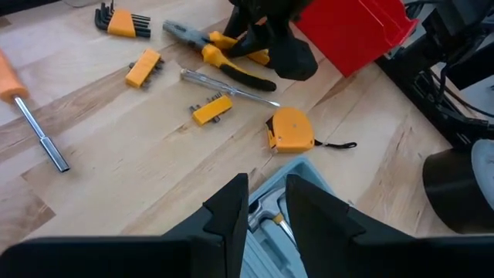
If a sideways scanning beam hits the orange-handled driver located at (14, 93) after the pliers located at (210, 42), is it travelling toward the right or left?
left
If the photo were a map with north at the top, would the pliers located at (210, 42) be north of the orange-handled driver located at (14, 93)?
yes
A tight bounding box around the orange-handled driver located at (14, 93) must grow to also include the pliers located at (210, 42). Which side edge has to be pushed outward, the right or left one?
right
